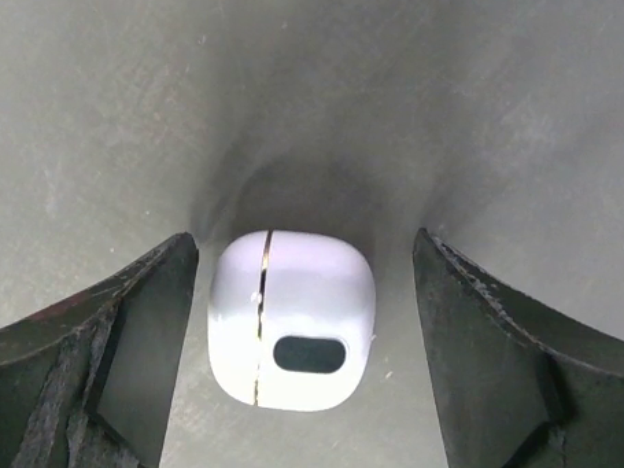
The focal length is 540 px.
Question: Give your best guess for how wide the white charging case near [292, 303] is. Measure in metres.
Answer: 0.043 metres.

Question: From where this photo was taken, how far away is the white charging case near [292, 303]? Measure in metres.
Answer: 0.136 metres.

